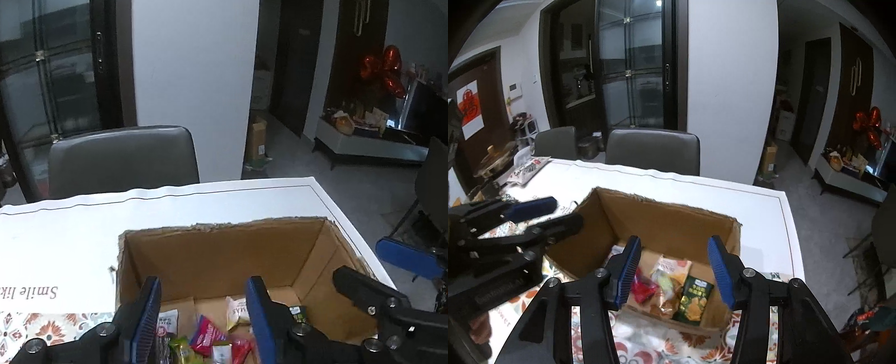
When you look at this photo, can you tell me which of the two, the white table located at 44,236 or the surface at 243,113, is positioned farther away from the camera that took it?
The surface at 243,113.
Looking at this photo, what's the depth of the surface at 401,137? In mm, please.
2317 millimeters.
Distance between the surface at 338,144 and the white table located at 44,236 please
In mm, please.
2218 millimeters.
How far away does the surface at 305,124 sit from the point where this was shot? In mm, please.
2629 millimeters.
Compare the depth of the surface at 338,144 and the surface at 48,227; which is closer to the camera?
The surface at 48,227.
